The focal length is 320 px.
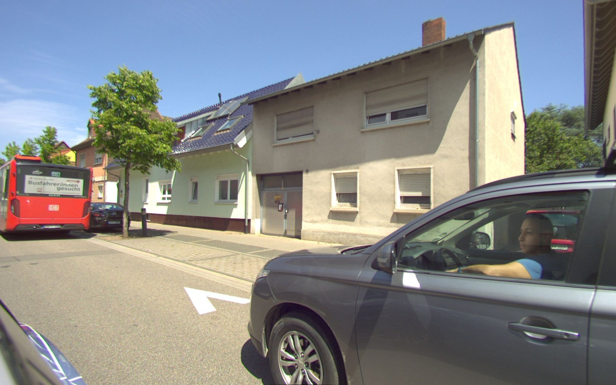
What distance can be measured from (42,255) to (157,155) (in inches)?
214

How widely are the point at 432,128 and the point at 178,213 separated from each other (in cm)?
1535

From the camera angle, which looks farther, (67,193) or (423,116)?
(67,193)

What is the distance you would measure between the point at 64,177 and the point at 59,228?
185 centimetres

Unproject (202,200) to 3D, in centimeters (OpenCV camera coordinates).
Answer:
(-556, 49, 1764)

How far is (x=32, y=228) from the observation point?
11.2 meters

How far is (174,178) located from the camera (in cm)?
1991

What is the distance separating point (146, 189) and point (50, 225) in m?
12.0

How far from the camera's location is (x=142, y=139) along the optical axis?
1209 centimetres

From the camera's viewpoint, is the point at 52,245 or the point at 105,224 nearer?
the point at 52,245

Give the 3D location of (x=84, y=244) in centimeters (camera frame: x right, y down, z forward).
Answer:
(-771, 181, 1128)

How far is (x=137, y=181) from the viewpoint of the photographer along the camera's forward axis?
23.6 m

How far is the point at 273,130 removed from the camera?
14111mm

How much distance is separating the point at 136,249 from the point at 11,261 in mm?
3182

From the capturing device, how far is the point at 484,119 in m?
8.68

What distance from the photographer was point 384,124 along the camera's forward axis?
10.8 m

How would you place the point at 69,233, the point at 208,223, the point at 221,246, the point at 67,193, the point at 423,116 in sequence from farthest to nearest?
the point at 208,223 → the point at 69,233 → the point at 67,193 → the point at 221,246 → the point at 423,116

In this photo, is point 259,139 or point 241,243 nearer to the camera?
point 241,243

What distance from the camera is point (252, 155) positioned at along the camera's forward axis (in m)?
15.1

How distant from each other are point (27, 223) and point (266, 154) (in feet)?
29.4

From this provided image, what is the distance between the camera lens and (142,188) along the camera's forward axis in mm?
23100

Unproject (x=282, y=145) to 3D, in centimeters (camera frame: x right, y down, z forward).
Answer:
(-89, -190, 1373)

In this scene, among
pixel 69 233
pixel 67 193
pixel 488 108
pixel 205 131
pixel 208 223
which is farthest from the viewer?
pixel 205 131
